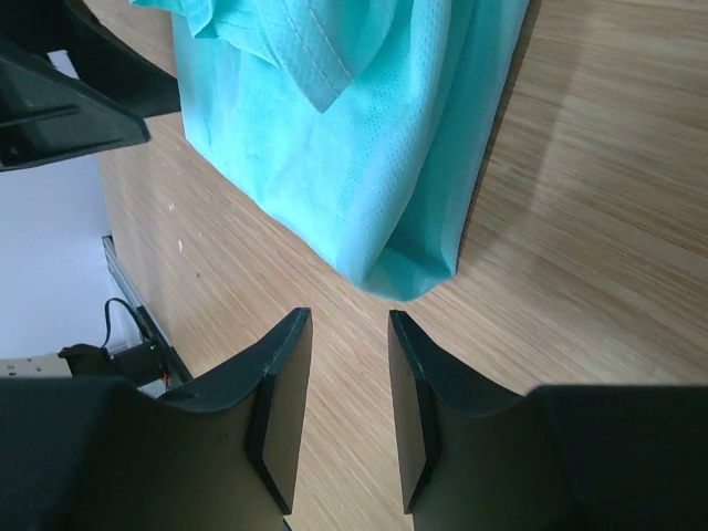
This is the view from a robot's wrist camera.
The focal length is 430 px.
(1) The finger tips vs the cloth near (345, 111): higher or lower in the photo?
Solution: Lower
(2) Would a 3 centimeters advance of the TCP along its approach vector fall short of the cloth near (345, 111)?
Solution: Yep
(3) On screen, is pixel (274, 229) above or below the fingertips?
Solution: Above
